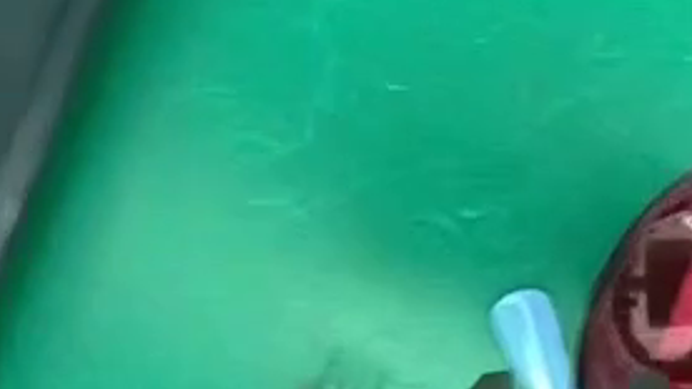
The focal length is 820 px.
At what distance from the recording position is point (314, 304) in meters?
0.258

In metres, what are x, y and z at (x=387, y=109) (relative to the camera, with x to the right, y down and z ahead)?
(0.014, -0.025, 0.252)

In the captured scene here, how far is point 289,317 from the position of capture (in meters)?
0.260

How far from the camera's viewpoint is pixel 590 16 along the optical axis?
237mm

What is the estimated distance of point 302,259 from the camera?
0.259 meters

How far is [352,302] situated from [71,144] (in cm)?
10.0

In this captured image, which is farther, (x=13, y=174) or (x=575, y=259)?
(x=13, y=174)

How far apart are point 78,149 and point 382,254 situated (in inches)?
3.92

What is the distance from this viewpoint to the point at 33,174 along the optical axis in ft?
0.917

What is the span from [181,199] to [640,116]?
0.470ft

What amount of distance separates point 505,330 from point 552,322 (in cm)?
1.5

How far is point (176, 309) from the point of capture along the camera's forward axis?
0.268m

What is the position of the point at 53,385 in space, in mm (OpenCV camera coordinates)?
(-92, 62, 278)

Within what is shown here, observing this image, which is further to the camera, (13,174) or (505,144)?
(13,174)

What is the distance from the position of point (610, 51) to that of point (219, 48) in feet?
0.388

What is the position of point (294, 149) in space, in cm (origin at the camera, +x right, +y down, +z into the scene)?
(-1.4, -1.3, 25.9)

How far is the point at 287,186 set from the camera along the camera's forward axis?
0.260m

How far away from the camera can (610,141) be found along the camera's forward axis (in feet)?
0.774

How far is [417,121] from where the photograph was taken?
250 millimetres

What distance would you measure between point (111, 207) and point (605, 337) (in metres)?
0.158
